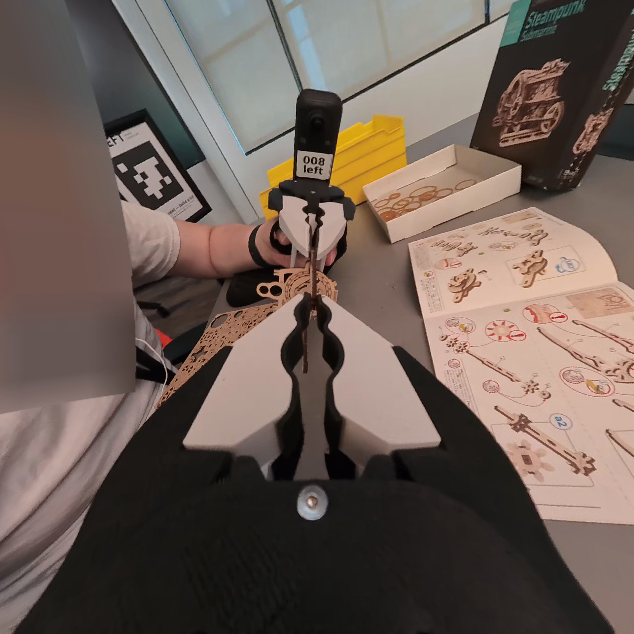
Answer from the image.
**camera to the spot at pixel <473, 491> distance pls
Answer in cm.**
It's 5.5 centimeters away.

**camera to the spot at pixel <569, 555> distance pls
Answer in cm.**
It's 12.2 centimeters away.

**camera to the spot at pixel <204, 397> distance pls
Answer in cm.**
It's 7.6 centimeters away.

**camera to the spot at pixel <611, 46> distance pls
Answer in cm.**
It's 22.8 centimeters away.

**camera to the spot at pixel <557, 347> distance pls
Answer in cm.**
It's 18.7 centimeters away.

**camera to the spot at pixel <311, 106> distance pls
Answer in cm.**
It's 25.4 centimeters away.

